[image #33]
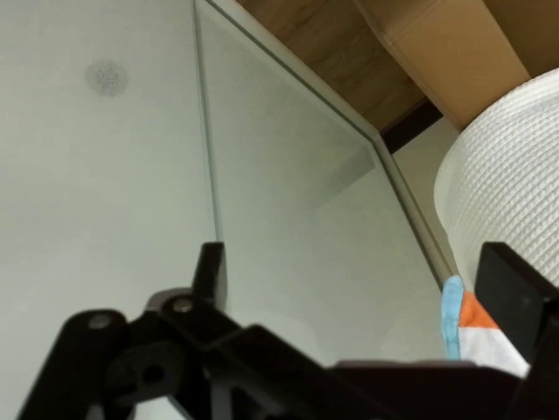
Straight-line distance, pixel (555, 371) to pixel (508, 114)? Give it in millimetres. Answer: 546 millimeters
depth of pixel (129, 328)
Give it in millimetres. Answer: 111 millimeters
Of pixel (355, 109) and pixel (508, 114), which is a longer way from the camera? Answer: Pixel (355, 109)
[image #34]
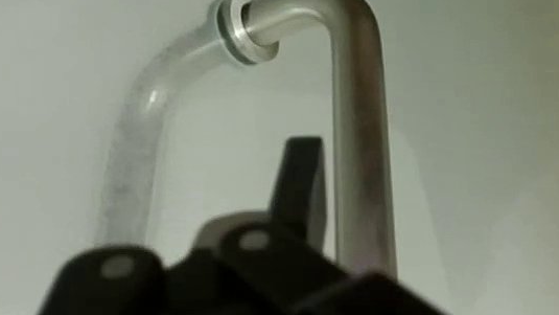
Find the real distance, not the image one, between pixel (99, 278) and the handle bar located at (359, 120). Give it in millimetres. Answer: 147 millimeters
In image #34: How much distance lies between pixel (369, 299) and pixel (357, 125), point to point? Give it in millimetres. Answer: 153 millimeters
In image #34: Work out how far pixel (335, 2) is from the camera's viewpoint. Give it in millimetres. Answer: 282 millimeters
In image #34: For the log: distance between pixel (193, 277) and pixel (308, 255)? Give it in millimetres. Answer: 18 millimeters
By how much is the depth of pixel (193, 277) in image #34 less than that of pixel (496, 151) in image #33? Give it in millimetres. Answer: 431 millimeters
